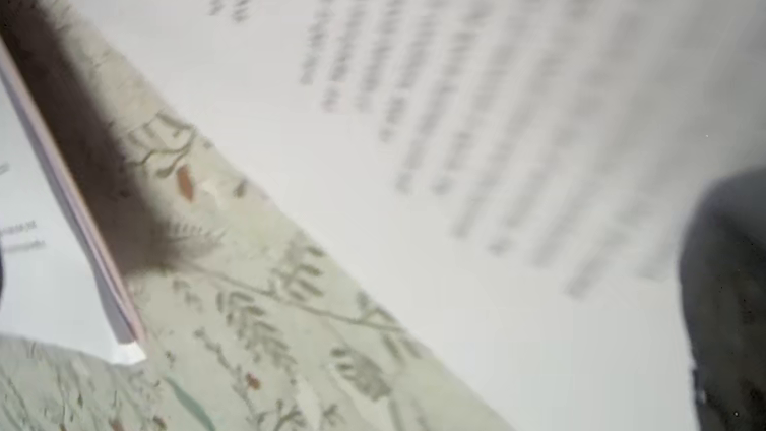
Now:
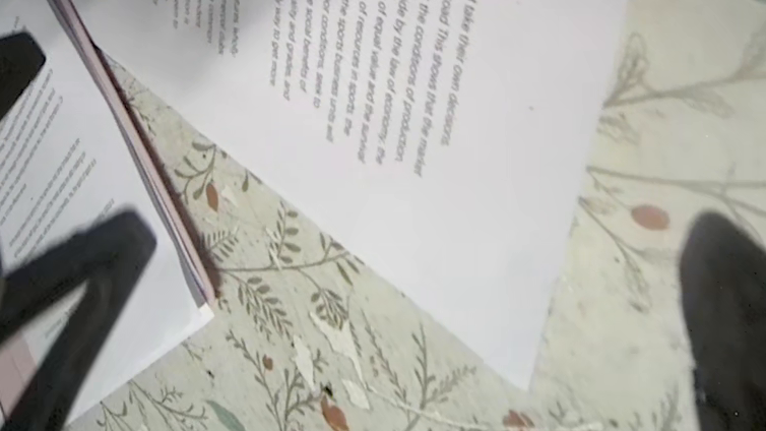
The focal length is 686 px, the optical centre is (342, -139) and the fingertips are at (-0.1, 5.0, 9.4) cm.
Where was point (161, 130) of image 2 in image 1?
[109, 80]
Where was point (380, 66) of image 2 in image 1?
[534, 126]
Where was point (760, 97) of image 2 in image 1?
out of view
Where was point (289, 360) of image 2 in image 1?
[285, 393]
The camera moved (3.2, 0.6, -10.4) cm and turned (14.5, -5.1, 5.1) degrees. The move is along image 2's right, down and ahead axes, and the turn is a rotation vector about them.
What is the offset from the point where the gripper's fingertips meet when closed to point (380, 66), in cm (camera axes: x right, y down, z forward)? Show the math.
Match in image 1: (534, 126)
Lens distortion: small
Corrected for the turn = (534, 126) rotated by (-14.5, 5.1, -5.1) degrees = (672, 341)
Shift in x = 672 - 380 = 292 px
Pixels from centre = 672 - 342 = 330 px
Depth = (focal length * move right - pixels from centre * move ahead) / shift = (686 * 3.2 - 330 * (-10.4)) / 292 = (2195.2 - (-3432)) / 292 = 5627.2 / 292 = 19.3 cm
Right of the camera ≈ 1.1 cm
Down from the camera ≈ 5.4 cm
From the fingertips = (right, down, depth) - fingertips = (1.1, 5.4, 19.3) - (-0.1, 5.0, 9.4) = (1.2, 0.4, 9.9) cm
Would the fingertips close on that exact spot? no
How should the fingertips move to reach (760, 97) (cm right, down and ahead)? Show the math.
Match in image 1: out of view, so can't triangulate
Depth by eye ≈ 13.2 cm
Right of the camera ≈ 8.1 cm
Down from the camera ≈ 4.3 cm
From the fingertips = (right, down, depth) - fingertips = (8.1, 4.3, 13.2) - (-0.1, 5.0, 9.4) = (8.2, -0.7, 3.8) cm
Would the fingertips close on that exact spot? no
